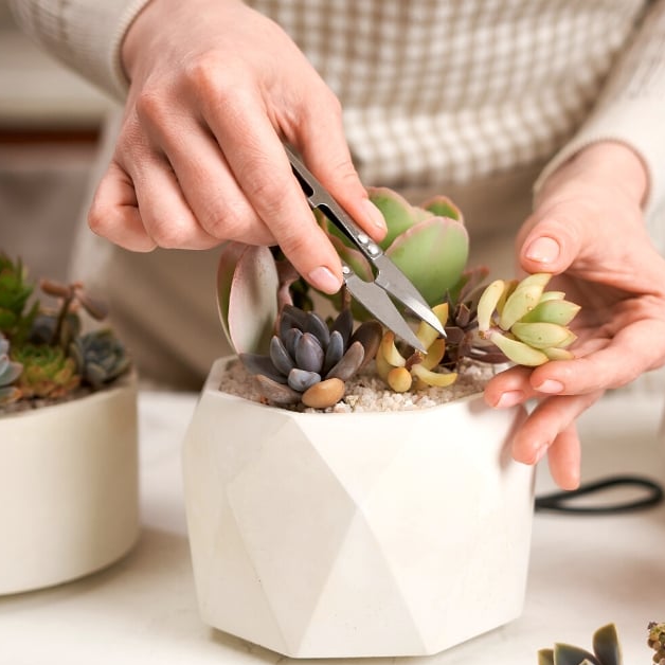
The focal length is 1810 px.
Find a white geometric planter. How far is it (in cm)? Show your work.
Location: (355, 525)
Edge pixels: (187, 509), (527, 540)
Span in the image = sqrt((527 - 187)^2 + (540 - 509)^2) = 341 px
Real span: about 15.7 cm
Depth = focal length * real span / span in the image = 1810 * 15.7 / 341 = 83.3 cm
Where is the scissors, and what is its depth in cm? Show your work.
Location: (378, 262)
Edge pixels: (284, 145), (424, 348)
Span in the image = sqrt((424 - 284)^2 + (348 - 145)^2) = 247 px
Real span: about 11.5 cm
Depth = focal length * real span / span in the image = 1810 * 11.5 / 247 = 84.3 cm
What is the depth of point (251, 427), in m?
0.82
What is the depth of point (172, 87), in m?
0.84
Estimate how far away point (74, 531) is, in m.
0.91
